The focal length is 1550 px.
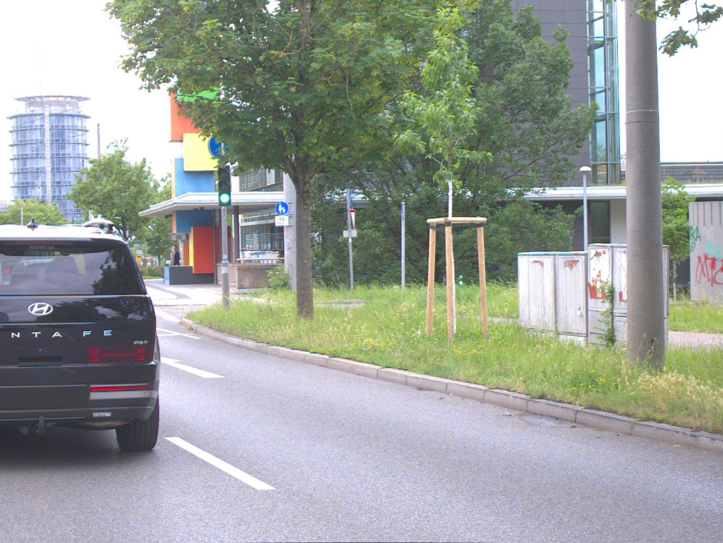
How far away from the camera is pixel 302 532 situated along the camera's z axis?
8.33 metres

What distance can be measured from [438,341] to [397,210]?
33298 millimetres

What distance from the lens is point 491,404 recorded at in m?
15.3

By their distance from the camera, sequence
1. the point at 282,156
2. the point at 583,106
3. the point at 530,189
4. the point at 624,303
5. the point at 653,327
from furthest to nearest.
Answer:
1. the point at 583,106
2. the point at 530,189
3. the point at 282,156
4. the point at 624,303
5. the point at 653,327

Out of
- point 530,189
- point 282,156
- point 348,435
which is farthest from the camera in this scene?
point 530,189

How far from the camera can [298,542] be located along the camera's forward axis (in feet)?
26.3

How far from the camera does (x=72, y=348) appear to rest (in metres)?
10.2

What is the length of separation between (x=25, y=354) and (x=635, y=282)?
10.2 m

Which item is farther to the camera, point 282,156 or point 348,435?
point 282,156

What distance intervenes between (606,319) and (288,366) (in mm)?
4231

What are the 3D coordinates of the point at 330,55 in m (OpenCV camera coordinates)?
(-0.50, -3.45, 24.93)

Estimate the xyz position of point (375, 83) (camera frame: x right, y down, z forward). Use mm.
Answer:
(244, -3192, 26512)

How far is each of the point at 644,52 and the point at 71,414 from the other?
7971 millimetres

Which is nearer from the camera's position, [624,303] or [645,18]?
[645,18]

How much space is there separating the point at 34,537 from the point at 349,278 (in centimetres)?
4195

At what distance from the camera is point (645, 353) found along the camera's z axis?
15749 millimetres

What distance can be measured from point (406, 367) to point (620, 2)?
18.6ft

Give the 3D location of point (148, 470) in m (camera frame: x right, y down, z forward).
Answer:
(-1.48, 1.37, 10.78)

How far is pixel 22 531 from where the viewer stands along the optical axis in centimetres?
842

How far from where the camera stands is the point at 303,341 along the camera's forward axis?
23054mm

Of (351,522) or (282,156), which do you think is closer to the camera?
(351,522)

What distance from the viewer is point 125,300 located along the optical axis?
1032 cm

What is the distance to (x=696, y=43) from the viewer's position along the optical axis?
14294 mm
